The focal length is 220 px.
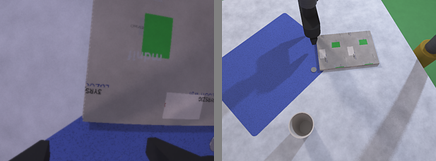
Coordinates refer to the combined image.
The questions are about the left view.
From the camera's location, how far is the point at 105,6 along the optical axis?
0.537 feet

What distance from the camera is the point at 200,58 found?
7.29 inches

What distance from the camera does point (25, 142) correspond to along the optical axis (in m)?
0.18

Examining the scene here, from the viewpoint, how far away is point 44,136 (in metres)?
0.18

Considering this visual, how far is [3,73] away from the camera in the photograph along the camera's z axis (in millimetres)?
167

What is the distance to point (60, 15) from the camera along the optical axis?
0.17 metres

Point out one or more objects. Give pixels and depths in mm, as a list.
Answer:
- book (167, 22): 174 mm

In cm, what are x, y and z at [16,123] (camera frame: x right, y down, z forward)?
(-7.8, 3.7, 17.6)

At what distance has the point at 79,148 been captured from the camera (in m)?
0.19

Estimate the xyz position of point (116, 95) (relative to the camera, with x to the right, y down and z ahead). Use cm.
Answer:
(0.8, 1.2, 17.7)

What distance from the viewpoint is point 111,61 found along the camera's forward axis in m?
0.17
